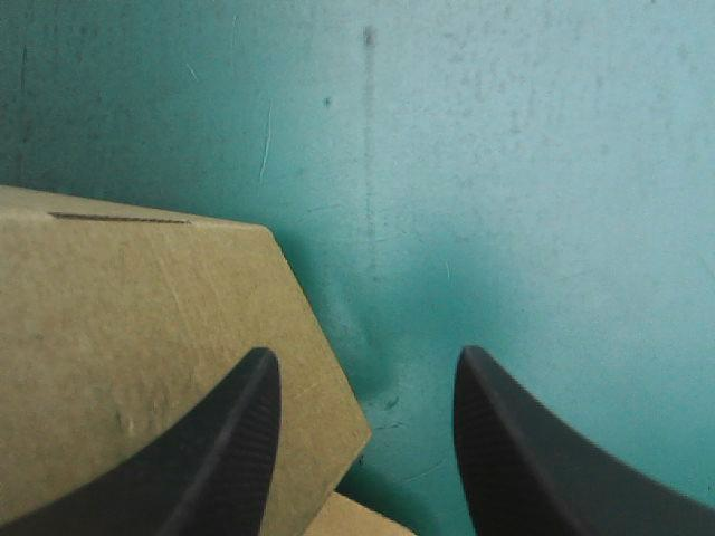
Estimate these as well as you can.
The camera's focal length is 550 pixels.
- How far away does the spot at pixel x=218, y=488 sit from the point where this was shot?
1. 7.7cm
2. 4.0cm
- 1
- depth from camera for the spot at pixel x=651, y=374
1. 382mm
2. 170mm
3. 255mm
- 3
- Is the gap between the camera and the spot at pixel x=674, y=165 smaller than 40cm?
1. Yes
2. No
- 1
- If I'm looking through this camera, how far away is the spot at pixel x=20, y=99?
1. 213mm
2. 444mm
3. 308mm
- 3
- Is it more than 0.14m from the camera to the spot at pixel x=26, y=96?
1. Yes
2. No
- 1
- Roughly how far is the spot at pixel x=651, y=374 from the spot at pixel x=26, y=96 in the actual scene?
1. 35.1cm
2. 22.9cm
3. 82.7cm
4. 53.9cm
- 1
